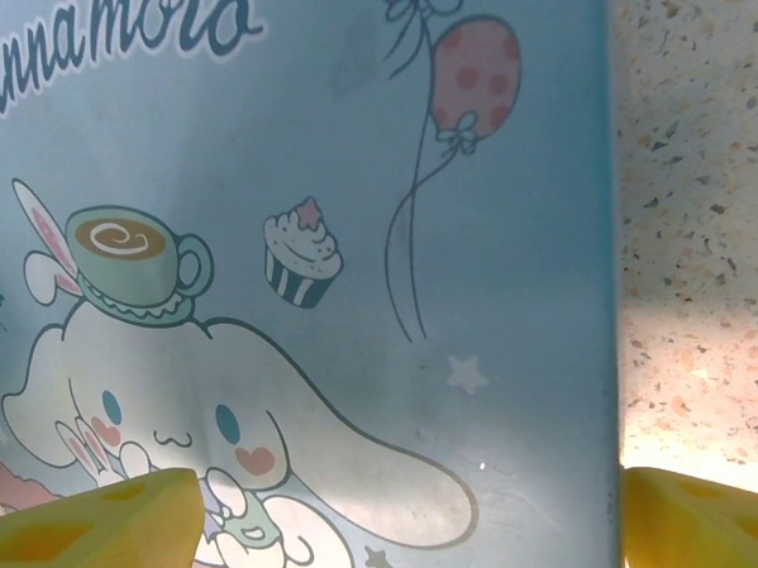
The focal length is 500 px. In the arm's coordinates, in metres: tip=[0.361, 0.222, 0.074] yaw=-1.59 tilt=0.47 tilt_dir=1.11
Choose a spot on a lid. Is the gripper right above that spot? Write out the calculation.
Lid: pixel (500, 254)
Going straight down, the gripper lands at: (407, 492)
Gap right in the picture ≈ 0.018 m
Gap up in the picture ≈ 0.047 m
Picture right, in the arm's axes = (cos(yaw), sin(yaw)) = (cos(-1.59), sin(-1.59)) = (-0.019, -1.000)
Picture up, in the arm's axes = (-sin(yaw), cos(yaw)) = (1.000, -0.019)
Move = gap right × picture right + gap up × picture up = 0.018 × (-0.019, -1.000) + 0.047 × (1.000, -0.019) = (0.047, -0.019) m
Goal = tip + move = (0.361, 0.222) + (0.047, -0.019) = (0.408, 0.203) m
Distance to move = √(0.047² + (-0.019)²) = 0.051 m
Lined up (within 0.02 m)? 0.051 ≥ 0.02, so no
